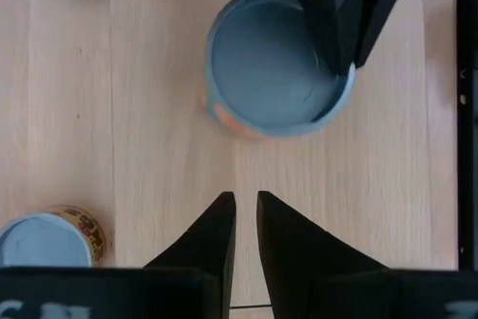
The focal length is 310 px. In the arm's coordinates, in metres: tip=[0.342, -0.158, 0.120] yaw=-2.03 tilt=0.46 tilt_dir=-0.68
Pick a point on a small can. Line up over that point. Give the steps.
Small can: at (54, 237)
Spot straight below the gripper: (211, 190)
Offset right in the image ≈ -0.103 m
Offset up in the image ≈ -0.027 m
Image right, in the arm's axes = (cos(yaw), sin(yaw)) = (cos(-2.03), sin(-2.03)) = (-0.443, -0.896)
Image up, in the arm's axes = (-sin(yaw), cos(yaw)) = (0.896, -0.443)
Move = offset right * image right + offset up * image up = -0.103 * (-0.443, -0.896) + (-0.027) * (0.896, -0.443) = (0.021, 0.104) m
Goal = tip + move = (0.342, -0.158) + (0.021, 0.104) = (0.363, -0.054) m
Distance to move = sqrt(0.021^2 + 0.104^2) = 0.106 m
Lined up to begin with (within 0.02 m)? 0.106 >= 0.02, so no
